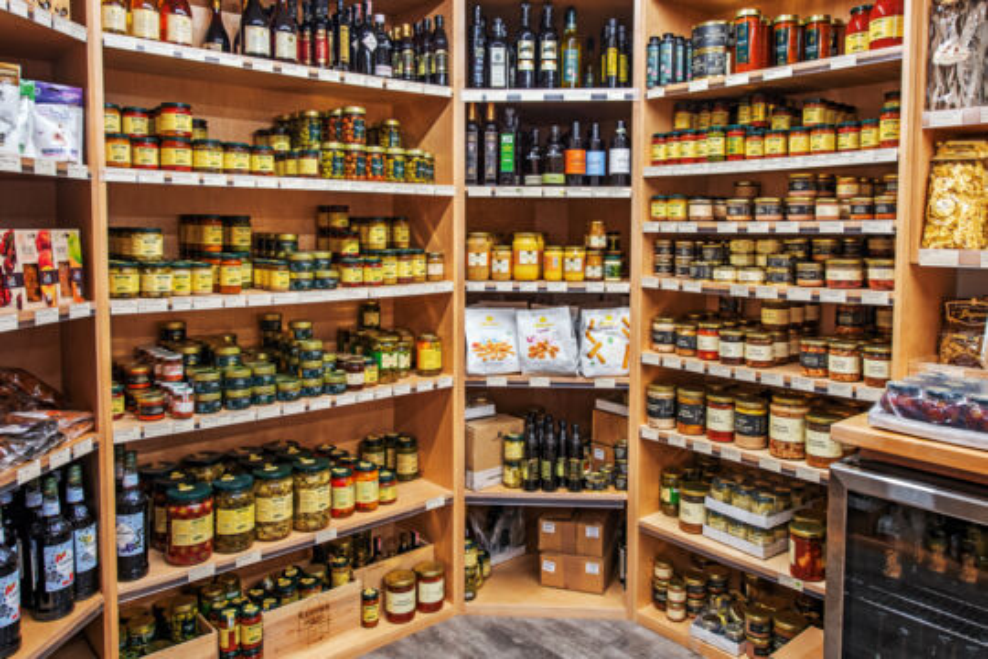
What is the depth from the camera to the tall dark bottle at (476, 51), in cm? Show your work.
Edges: (477, 5), (477, 88)
Physical size across the view: about 37.7 cm
Size in pixels = 88 - 5 = 83 px
Focal length: about 810 px
Distance = focal length * physical size / size in pixels = 810 * 37.7 / 83 = 367.9 cm
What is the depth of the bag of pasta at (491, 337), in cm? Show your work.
Edges: (491, 306), (491, 375)
Physical size across the view: about 32.4 cm
Size in pixels = 375 - 306 = 69 px
Distance = focal length * physical size / size in pixels = 810 * 32.4 / 69 = 380.3 cm
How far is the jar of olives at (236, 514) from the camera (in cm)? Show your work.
Edges: (234, 473), (234, 553)
Physical size across the view: about 30.3 cm
Size in pixels = 553 - 473 = 80 px
Distance = focal length * physical size / size in pixels = 810 * 30.3 / 80 = 306.8 cm
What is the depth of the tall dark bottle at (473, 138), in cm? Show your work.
Edges: (473, 102), (472, 184)
Physical size across the view: about 37.8 cm
Size in pixels = sqrt((473 - 472)^2 + (184 - 102)^2) = 82 px
Distance = focal length * physical size / size in pixels = 810 * 37.8 / 82 = 373.4 cm
